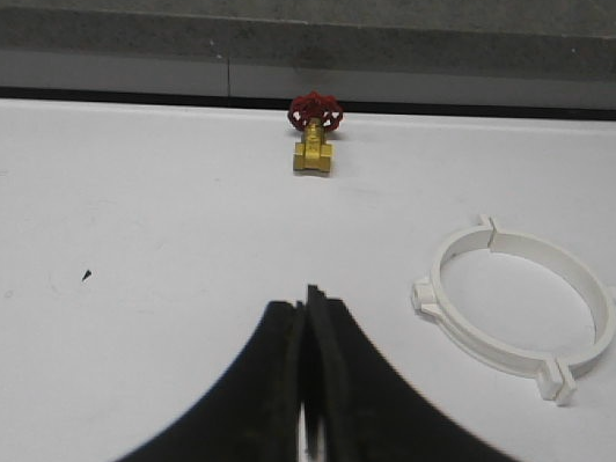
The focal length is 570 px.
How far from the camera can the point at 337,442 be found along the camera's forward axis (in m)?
0.073

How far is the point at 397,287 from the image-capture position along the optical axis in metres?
0.421

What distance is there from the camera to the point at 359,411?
7.7cm

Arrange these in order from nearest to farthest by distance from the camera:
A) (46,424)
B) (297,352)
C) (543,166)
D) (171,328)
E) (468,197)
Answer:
(297,352) < (46,424) < (171,328) < (468,197) < (543,166)

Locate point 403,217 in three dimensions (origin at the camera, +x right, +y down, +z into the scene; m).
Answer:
(0.080, -0.012, 0.477)

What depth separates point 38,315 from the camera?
0.386 meters

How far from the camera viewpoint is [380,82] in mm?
565

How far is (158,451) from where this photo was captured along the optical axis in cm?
6.7

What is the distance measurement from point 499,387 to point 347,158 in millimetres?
249

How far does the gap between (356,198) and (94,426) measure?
10.52 inches

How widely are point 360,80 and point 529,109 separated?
18.3 cm

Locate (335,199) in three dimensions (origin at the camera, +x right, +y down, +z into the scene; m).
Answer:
(0.023, -0.027, 0.487)

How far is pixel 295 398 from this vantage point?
84 mm

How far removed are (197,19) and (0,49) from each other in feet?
0.636

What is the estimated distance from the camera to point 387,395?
83 millimetres

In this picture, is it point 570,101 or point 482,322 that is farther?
point 570,101

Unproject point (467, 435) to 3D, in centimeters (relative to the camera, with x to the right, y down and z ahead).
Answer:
(2.0, 2.6, 7.3)

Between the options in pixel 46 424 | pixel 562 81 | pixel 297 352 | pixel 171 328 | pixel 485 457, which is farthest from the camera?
pixel 562 81

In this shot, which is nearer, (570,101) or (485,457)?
(485,457)

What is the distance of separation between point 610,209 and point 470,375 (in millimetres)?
230

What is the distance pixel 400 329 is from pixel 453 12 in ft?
1.072

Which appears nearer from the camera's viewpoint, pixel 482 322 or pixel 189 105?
pixel 482 322

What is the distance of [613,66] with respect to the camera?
1.782ft
